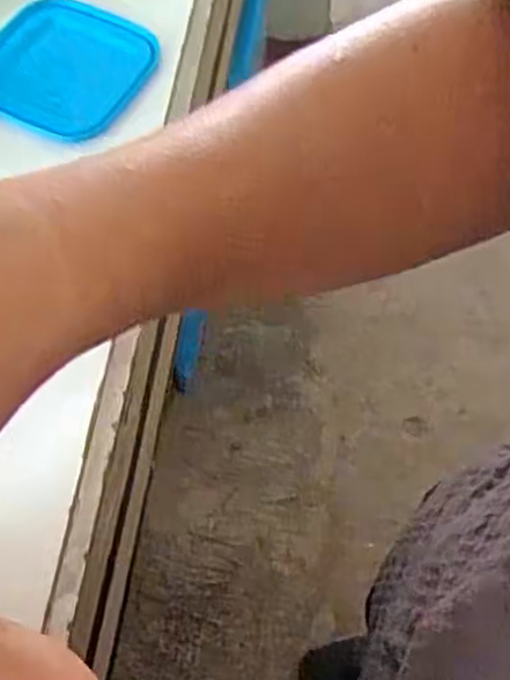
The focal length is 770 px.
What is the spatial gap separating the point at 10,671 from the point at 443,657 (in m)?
0.168

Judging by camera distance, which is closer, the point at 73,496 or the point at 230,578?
the point at 73,496

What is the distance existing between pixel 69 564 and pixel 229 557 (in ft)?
3.401

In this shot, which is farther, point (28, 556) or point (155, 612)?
point (155, 612)

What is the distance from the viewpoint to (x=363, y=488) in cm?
143.2

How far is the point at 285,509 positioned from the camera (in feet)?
4.569

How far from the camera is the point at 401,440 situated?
1.457 m

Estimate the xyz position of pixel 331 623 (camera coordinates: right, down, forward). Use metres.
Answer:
(0.135, 0.502, 1.315)

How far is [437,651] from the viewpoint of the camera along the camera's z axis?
30.5 cm

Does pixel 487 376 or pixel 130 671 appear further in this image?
pixel 487 376

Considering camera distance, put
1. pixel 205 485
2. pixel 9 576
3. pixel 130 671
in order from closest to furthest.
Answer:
pixel 9 576 < pixel 130 671 < pixel 205 485

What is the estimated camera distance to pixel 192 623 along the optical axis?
1263 mm

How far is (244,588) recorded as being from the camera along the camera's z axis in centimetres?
132.1

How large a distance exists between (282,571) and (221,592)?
0.118m

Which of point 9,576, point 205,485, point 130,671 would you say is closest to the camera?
point 9,576

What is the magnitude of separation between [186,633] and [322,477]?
1.232 ft

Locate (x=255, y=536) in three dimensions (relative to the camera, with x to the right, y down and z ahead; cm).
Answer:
(0.0, 35.6, 136.7)

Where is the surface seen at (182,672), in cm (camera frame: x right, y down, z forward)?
(-12.1, 54.9, 122.6)

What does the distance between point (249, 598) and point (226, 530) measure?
0.127 metres

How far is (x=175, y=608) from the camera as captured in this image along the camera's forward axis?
1.272m

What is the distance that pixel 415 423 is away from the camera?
57.69 inches

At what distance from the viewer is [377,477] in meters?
1.440

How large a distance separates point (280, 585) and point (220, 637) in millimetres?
143
